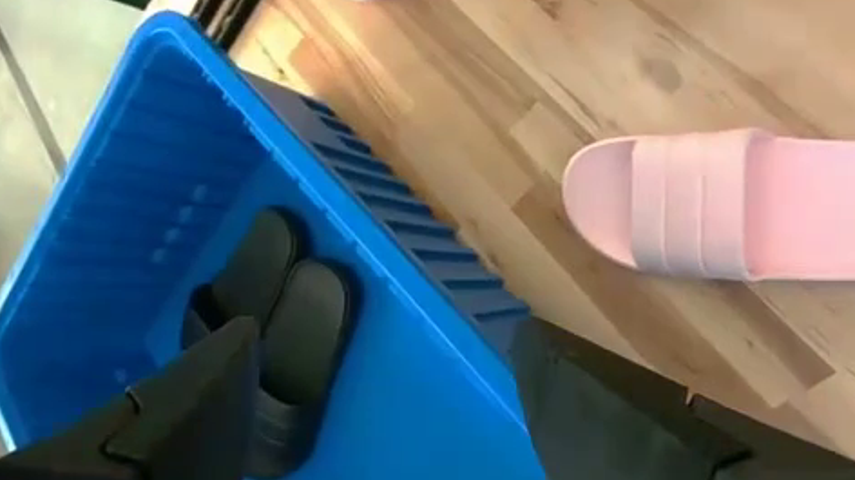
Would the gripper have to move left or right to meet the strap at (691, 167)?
right
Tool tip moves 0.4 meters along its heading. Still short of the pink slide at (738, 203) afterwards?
no
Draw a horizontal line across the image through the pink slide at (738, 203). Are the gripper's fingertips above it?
no
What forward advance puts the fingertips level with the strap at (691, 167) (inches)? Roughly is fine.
10 inches
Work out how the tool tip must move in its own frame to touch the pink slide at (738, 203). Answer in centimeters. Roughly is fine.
22 centimeters to the right / 4 centimeters down / 24 centimeters forward
